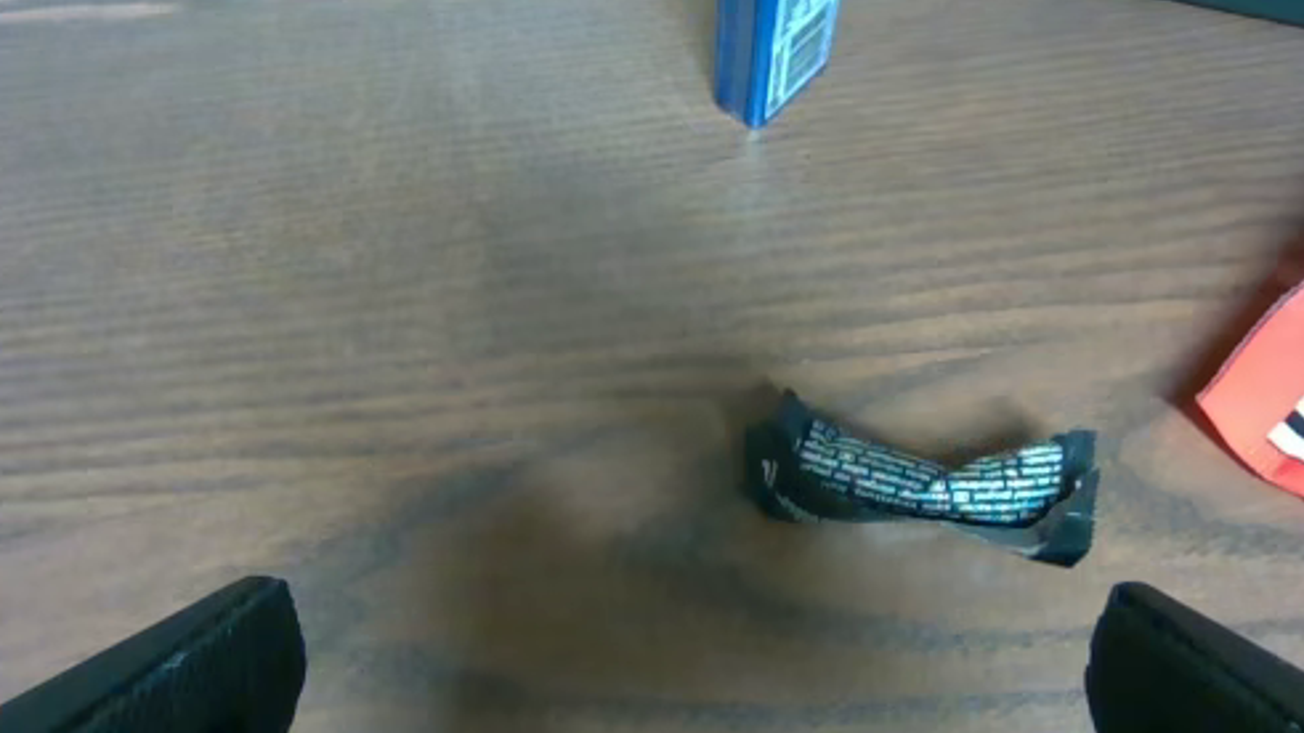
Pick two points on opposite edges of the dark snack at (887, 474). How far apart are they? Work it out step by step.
Real size ≈ 7.9 cm
Edge pixels: (747, 457), (1092, 500)
Size in pixels = √((1092 − 747)² + (500 − 457)²) = 348 px
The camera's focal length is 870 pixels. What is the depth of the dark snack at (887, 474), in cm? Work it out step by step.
Depth = focal length × real size / size in pixels = 870 × 7.9 / 348 = 19.8 cm
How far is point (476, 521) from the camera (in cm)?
21.6
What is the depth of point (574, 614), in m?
0.206
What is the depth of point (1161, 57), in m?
0.284
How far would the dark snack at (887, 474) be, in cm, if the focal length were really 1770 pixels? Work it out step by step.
Depth = focal length × real size / size in pixels = 1770 × 7.9 / 348 = 40.2 cm
